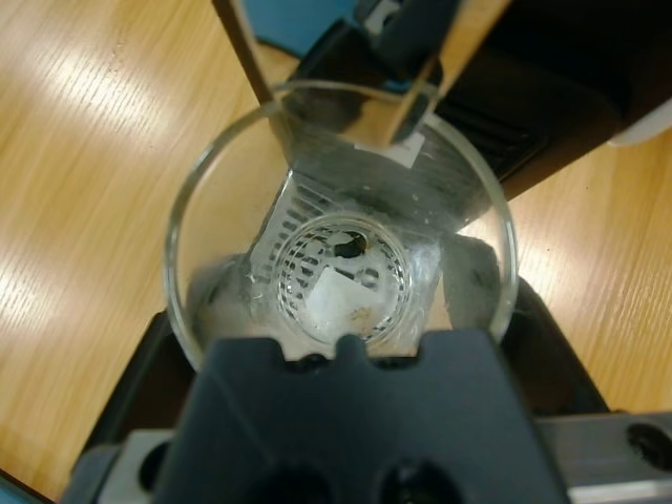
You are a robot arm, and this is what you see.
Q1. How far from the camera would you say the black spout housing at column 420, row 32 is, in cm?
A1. About 5.4 cm.

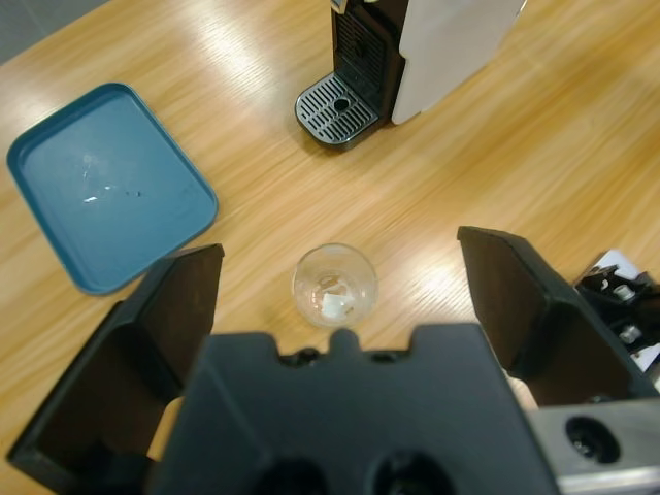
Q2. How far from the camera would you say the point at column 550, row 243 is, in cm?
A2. About 35.3 cm.

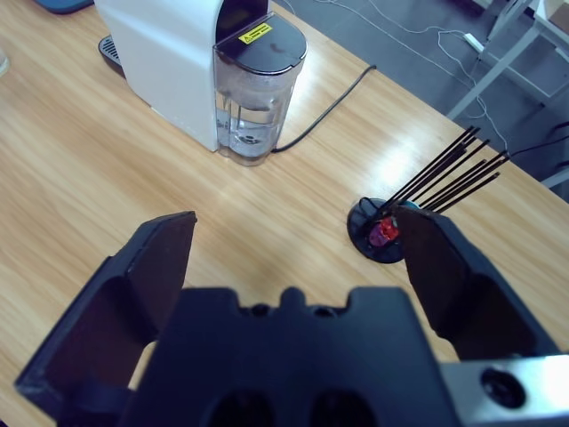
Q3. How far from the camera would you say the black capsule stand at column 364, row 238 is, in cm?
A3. About 40.2 cm.

